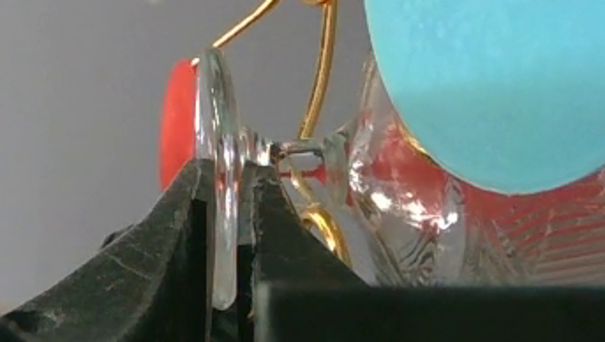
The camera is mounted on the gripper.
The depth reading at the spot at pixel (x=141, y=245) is 102 millimetres.
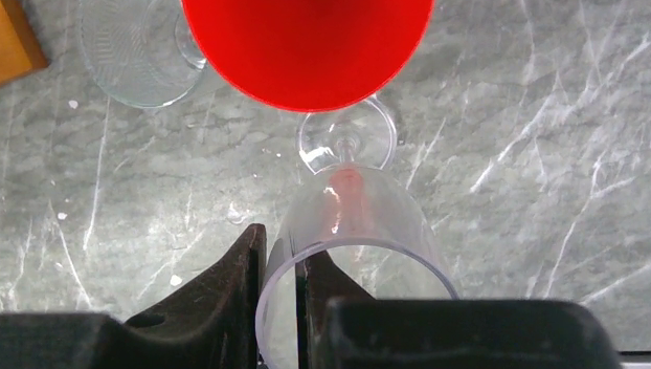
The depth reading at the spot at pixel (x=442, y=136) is 320 millimetres.
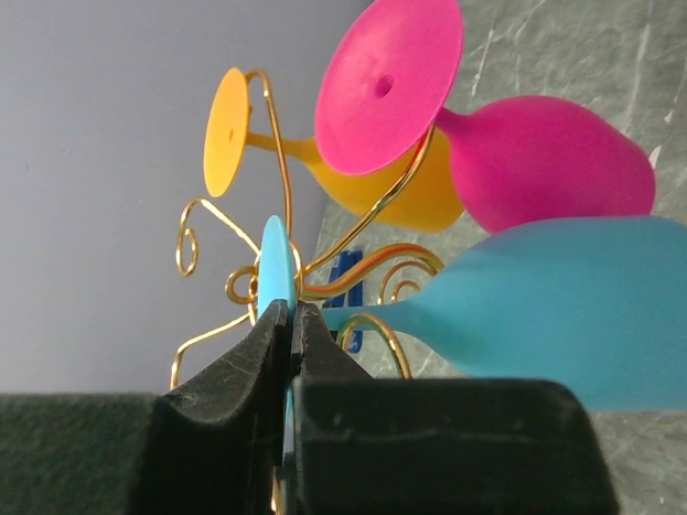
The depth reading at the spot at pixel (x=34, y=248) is 639 millimetres.
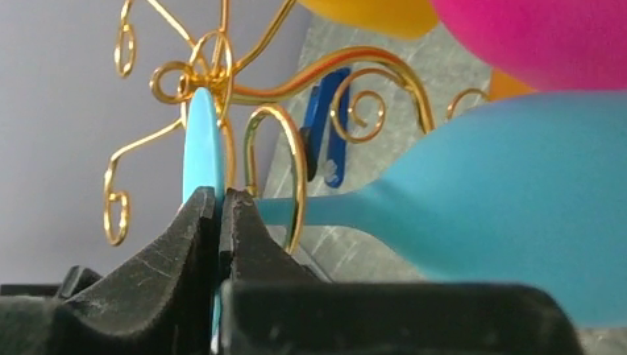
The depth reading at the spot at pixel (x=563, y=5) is 223 millimetres.
